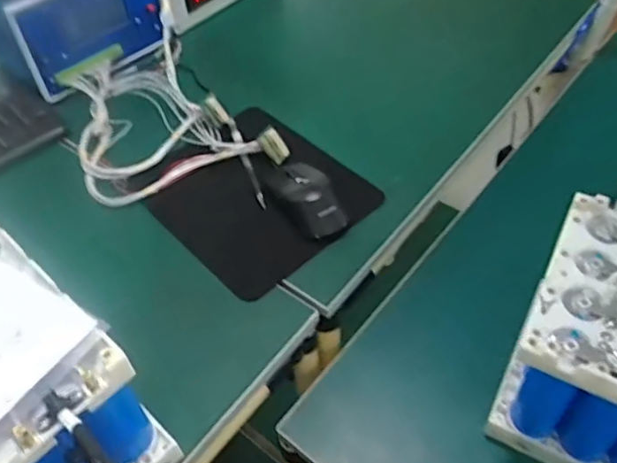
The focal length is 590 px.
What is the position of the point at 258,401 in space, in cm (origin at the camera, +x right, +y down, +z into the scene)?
(-4.4, 15.0, 53.1)

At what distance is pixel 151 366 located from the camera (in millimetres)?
570

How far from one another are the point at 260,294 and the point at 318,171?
15.2cm

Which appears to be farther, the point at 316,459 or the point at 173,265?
the point at 173,265

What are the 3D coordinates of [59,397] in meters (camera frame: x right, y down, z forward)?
(-0.145, 0.096, 0.347)

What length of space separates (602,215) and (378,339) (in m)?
0.239

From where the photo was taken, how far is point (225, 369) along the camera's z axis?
552 millimetres

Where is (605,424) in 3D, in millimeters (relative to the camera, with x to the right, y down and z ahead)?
(243, 157, 490)

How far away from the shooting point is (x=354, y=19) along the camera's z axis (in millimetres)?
1037

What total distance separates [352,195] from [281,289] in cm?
13.8

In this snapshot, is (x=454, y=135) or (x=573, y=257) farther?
(x=454, y=135)

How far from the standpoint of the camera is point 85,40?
0.763m

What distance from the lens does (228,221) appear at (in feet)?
2.019

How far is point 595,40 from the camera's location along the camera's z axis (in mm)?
894

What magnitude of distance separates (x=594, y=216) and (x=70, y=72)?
0.644 m

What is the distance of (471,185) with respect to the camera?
45.90 inches

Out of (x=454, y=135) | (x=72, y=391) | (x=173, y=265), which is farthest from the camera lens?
(x=454, y=135)

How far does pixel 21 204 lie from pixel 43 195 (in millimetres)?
24

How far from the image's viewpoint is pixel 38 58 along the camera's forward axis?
0.727 meters

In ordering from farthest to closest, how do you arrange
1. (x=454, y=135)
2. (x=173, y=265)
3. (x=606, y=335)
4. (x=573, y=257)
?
(x=454, y=135) → (x=173, y=265) → (x=573, y=257) → (x=606, y=335)

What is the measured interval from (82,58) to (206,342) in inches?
17.15

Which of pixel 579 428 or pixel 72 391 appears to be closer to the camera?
pixel 72 391

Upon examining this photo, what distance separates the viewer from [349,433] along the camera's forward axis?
1.816 feet
